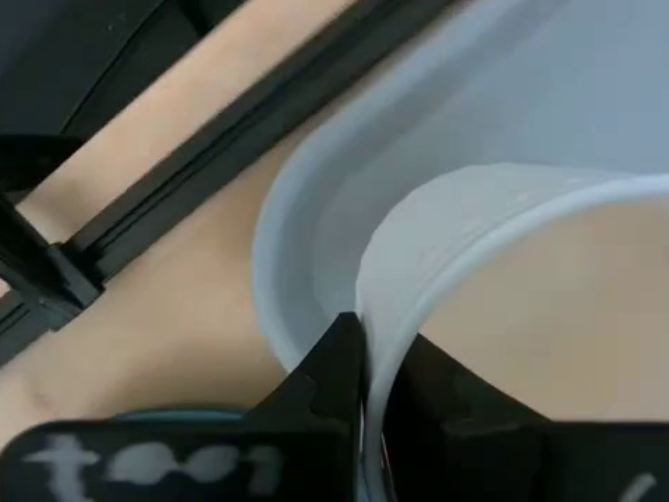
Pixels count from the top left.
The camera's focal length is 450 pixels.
| distance from camera to pixel (179, 407) | 8 in |
| pixel (48, 419) depth from viewpoint | 8 in |
| range pixel (179, 407) to pixel (269, 306) | 3 in |
| pixel (215, 222) camera range | 7 in |
